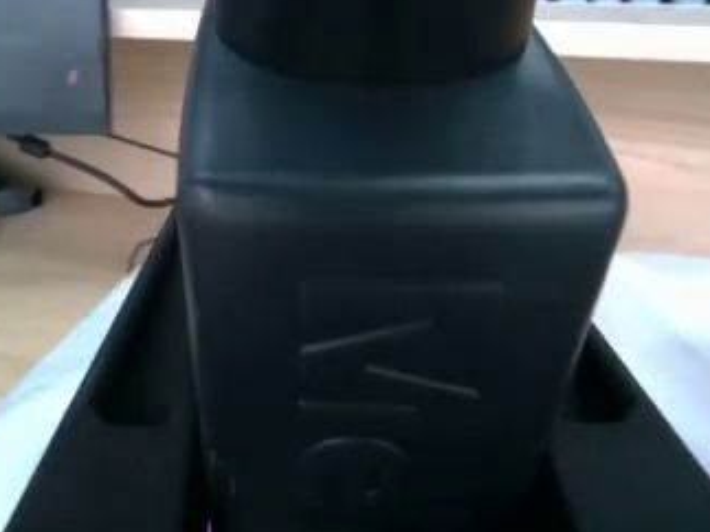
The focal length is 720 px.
Point (541, 363) is at a depth of 6.6 centimetres.
In this image, the depth of point (376, 91) is roughly 6.2 centimetres.
The distance from the camera to point (1, 18) is 42.6 centimetres.
